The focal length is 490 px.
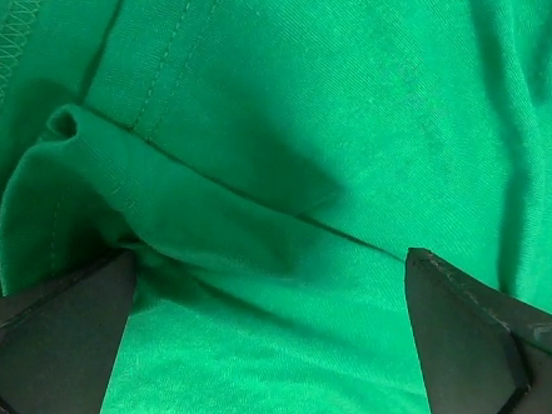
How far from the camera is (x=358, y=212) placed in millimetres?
169

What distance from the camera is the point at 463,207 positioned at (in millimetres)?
204

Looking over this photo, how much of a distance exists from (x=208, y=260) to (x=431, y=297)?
65mm

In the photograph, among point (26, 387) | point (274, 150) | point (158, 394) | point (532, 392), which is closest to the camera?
point (532, 392)

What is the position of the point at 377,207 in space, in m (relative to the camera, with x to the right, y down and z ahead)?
(0.036, 0.000, 0.174)

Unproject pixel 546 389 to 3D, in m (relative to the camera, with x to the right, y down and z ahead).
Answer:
(0.038, 0.026, 0.068)

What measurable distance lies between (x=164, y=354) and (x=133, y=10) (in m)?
0.11

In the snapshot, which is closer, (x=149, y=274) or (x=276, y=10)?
(x=276, y=10)

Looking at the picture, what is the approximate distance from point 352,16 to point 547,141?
0.392ft

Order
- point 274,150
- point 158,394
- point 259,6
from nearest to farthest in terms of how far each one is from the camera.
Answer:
point 259,6 < point 274,150 < point 158,394

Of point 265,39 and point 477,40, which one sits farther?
point 477,40

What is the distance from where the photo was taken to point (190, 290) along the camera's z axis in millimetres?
158

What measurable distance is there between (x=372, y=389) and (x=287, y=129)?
0.554ft

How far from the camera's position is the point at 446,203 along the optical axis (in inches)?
7.74

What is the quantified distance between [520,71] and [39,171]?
155 millimetres

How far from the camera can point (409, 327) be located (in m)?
0.22

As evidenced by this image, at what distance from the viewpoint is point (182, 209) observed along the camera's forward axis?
13.5 centimetres

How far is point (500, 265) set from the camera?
24.4 cm

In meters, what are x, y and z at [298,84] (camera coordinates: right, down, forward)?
(0.006, -0.033, 0.131)

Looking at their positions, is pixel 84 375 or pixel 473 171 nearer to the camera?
pixel 84 375

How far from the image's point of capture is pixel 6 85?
0.10 metres

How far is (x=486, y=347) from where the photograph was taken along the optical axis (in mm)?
88

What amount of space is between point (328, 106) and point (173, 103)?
45 mm
